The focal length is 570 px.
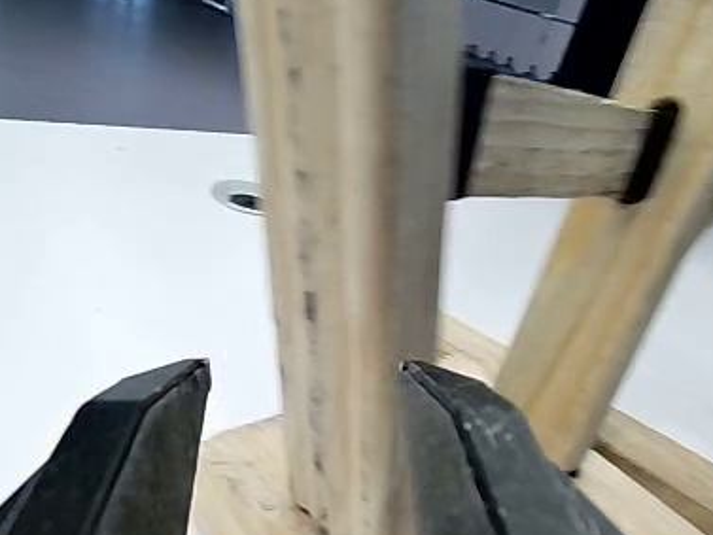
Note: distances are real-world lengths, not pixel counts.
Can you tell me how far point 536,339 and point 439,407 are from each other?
143 mm

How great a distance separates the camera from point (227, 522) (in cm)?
15.5

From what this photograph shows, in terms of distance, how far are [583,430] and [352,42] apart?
0.162 m

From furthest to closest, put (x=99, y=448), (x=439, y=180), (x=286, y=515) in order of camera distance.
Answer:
(x=286, y=515) > (x=439, y=180) > (x=99, y=448)

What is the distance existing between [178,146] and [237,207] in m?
0.105

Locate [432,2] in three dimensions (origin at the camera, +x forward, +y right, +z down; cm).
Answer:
(9.8, 1.2, -4.1)

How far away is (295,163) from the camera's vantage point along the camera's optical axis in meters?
0.111

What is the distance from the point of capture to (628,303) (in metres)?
0.191

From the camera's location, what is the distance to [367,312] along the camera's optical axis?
11.1 cm

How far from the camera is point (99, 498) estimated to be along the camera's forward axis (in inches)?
2.25

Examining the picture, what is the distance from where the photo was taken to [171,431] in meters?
0.077

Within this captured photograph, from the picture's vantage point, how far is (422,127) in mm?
105

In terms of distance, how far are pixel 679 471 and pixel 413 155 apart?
0.198 metres

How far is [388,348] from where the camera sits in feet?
0.372

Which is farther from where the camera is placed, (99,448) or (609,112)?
(609,112)

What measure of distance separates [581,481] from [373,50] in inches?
6.99

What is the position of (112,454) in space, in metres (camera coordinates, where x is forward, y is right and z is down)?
(0.063, -0.029, 0.022)

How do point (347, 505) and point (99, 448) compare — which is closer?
point (99, 448)

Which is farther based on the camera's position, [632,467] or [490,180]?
[632,467]

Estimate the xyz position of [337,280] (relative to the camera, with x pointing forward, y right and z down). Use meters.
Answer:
(0.112, -0.004, 0.003)

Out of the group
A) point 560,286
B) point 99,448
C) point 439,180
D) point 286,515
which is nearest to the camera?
point 99,448

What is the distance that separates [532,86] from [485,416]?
3.29 inches

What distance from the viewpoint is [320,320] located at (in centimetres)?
11.9
